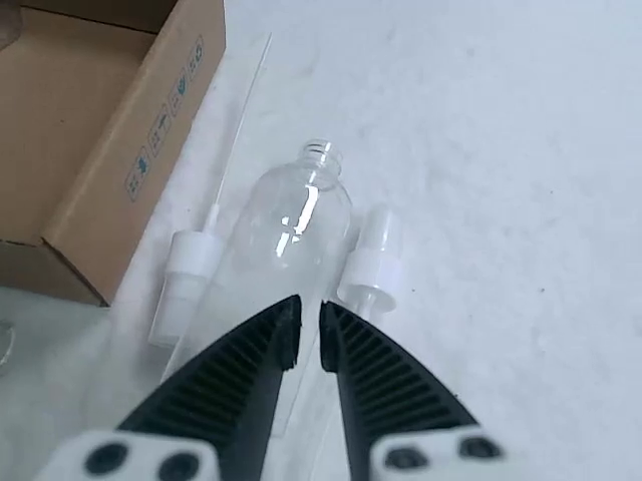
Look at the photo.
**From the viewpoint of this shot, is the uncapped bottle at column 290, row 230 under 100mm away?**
no

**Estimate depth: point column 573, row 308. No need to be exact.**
about 8in

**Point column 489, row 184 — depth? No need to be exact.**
about 9in

